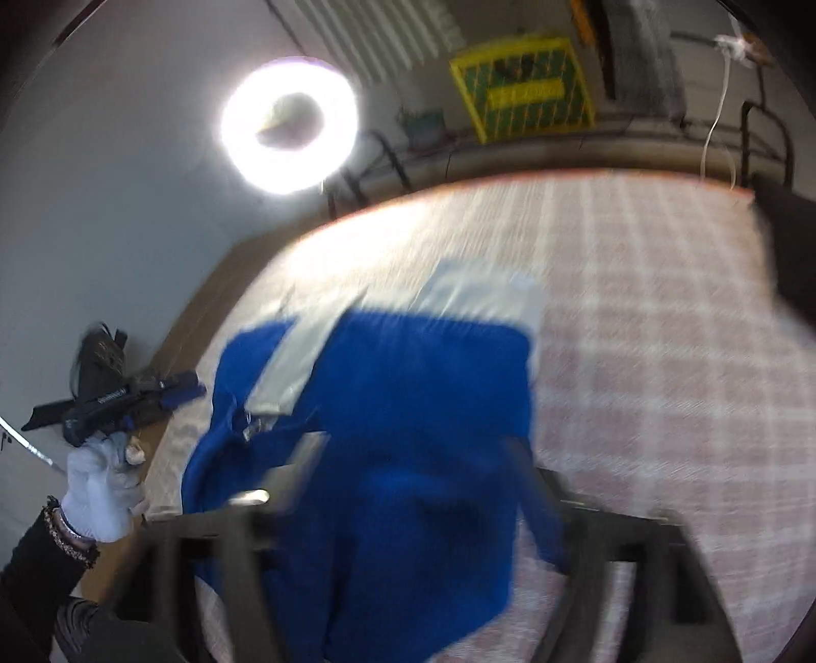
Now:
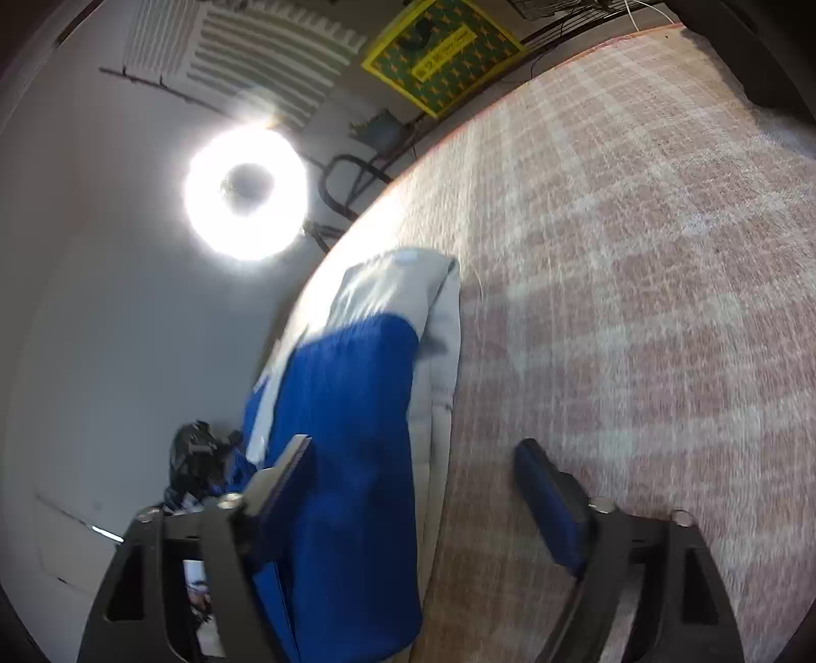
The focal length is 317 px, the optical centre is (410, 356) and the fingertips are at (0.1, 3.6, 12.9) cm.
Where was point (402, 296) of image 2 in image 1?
[528, 317]
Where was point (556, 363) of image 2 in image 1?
[615, 407]
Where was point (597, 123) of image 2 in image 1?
[669, 248]
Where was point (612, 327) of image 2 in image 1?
[655, 395]
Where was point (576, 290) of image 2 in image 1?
[635, 363]
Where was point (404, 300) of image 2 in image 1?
[530, 322]
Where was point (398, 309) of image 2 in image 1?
[526, 328]
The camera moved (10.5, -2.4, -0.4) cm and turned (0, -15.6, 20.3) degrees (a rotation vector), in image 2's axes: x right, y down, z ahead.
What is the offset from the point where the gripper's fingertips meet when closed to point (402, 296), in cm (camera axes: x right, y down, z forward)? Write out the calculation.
Match in image 1: (528, 317)
Lens distortion: small
With the camera's turn undone = (528, 317) rotated by (0, 15.6, -20.3) degrees = (613, 250)
Shift in x = 613 − 402 = 211 px
Pixels from centre = 613 − 410 = 203 px
Depth = (focal length × move right − pixels from centre × move ahead) / shift = (317 × 10.5 − 203 × (-0.4)) / 211 = (3328.5 − (-81.2)) / 211 = 3409.7 / 211 = 16.2 cm
Right of the camera = (x − centre x) × depth / focal length = (402 − 410) × 16.2 / 317 = -0.4 cm
Down from the camera = (y − centre y) × depth / focal length = (296 − 356) × 16.2 / 317 = -3.1 cm
From the fingertips = (right, down, depth) − fingertips = (-0.4, -3.1, 16.2) − (0.1, 3.6, 12.9) = (-0.5, -6.7, 3.3) cm
If I closed now, would that point be between the fingertips? no
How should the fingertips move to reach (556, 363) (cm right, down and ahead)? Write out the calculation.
Match in image 1: (615, 407)
Lens distortion: too large to triangulate
Estimated depth ≈ 12.8 cm
Right of the camera ≈ 6.4 cm
Down from the camera ≈ 0.3 cm
From the fingertips = (right, down, depth) − fingertips = (6.4, 0.3, 12.8) − (0.1, 3.6, 12.9) = (6.3, -3.3, -0.1) cm
If I closed now, would that point be between the fingertips? no
